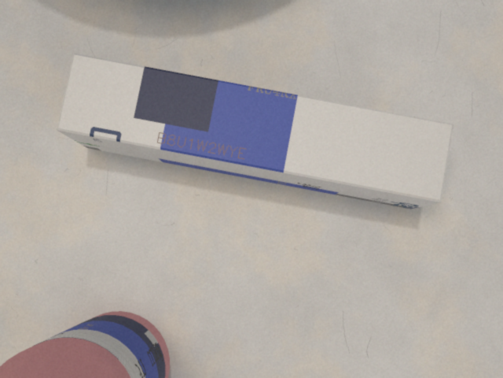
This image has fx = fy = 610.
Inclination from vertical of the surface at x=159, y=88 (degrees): 90
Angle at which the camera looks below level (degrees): 85
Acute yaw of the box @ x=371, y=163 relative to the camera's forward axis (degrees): 81
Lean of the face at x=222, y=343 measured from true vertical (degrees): 90
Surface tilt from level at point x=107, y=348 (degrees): 89
